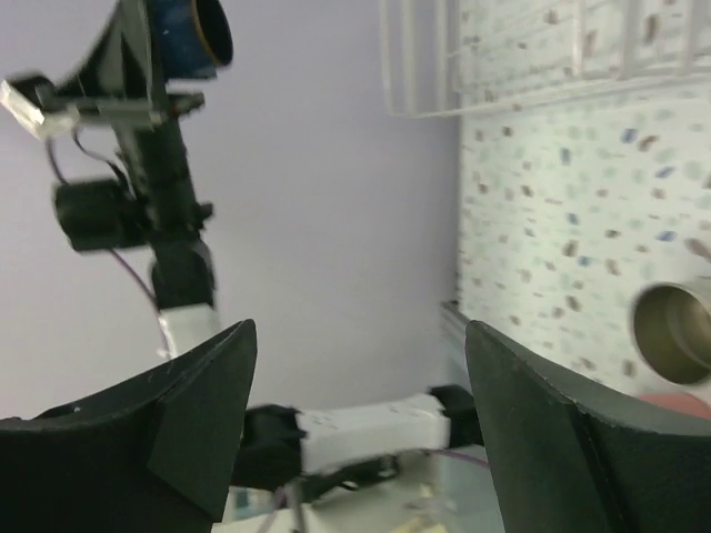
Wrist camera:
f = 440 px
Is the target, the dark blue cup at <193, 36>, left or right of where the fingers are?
left
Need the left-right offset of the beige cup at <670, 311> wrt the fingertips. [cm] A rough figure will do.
right by 25 centimetres
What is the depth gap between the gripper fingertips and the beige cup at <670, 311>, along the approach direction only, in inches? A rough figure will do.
around 5 inches
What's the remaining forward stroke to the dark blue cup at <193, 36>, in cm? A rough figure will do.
around 28 centimetres
